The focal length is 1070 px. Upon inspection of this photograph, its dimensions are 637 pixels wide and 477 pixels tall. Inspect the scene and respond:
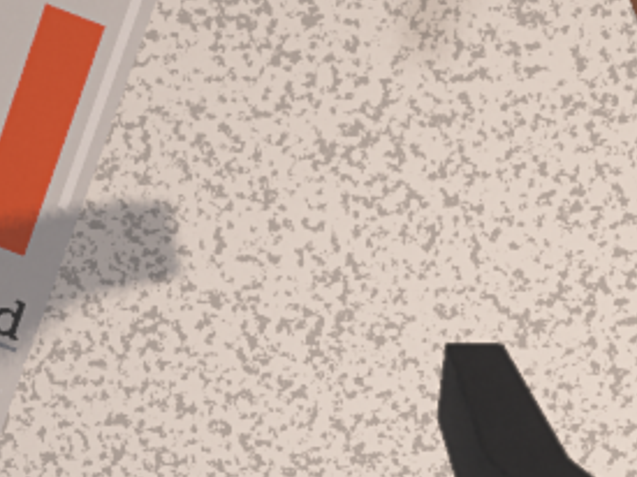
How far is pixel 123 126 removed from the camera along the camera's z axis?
0.234 m

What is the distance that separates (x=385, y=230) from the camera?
240mm

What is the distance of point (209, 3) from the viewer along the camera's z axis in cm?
23.1

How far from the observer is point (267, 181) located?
23.7 centimetres
